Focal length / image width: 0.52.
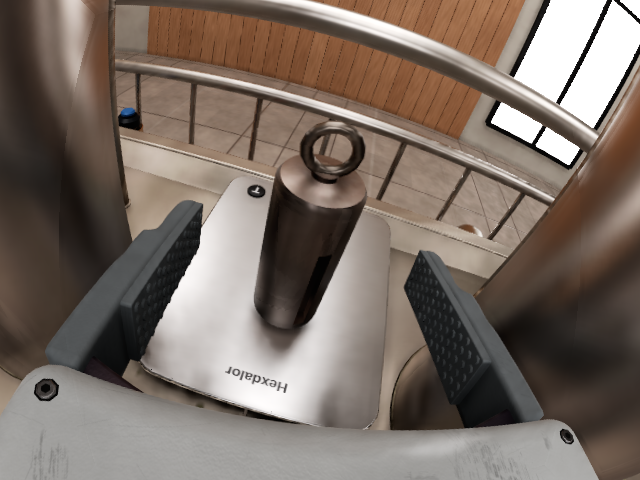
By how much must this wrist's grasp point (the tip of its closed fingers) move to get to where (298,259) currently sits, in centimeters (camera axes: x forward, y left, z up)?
(2.6, 0.7, -0.7)

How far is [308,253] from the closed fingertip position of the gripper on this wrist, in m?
0.022

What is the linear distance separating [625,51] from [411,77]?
94.08 inches

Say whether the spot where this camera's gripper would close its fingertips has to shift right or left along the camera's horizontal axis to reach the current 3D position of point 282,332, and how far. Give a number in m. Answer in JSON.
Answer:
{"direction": "left", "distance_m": 0.022}

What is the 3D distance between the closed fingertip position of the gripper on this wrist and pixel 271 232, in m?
0.035

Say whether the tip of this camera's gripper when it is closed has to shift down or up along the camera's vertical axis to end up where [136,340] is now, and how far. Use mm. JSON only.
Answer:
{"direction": "down", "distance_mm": 24}

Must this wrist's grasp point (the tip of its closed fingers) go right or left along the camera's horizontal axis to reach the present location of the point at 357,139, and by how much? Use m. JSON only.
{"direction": "right", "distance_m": 0.021}

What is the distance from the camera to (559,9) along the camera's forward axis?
6.357 feet

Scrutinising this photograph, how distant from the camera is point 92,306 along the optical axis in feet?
0.214

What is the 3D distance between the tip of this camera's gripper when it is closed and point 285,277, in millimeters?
46

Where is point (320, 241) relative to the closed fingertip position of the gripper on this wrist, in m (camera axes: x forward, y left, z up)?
(0.016, -0.005, 0.003)

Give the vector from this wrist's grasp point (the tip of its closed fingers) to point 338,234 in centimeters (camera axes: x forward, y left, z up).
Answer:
(1.6, -1.3, 0.6)

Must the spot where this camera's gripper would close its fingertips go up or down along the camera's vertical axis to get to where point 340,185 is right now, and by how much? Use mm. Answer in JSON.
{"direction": "up", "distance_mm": 30}

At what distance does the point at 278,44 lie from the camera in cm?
276.5

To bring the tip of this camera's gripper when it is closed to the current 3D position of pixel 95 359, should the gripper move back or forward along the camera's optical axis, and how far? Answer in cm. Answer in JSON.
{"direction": "back", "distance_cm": 8.9}

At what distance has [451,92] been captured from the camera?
278.8 cm

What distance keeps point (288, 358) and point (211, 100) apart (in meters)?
2.615

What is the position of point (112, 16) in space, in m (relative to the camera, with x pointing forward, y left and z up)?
(0.163, 0.145, 0.156)

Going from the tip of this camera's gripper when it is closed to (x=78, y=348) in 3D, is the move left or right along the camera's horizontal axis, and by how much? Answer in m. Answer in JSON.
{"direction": "left", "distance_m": 0.046}

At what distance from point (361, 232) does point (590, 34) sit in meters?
3.597
